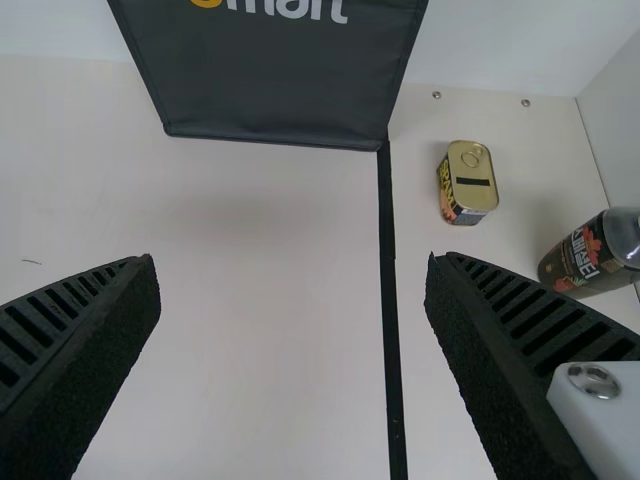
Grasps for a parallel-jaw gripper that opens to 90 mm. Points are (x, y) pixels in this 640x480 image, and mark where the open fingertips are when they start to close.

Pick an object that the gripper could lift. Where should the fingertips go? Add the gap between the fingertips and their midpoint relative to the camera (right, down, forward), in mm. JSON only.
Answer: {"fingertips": [[431, 205], [500, 211]], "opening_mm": 89, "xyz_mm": [183, -39, 493]}

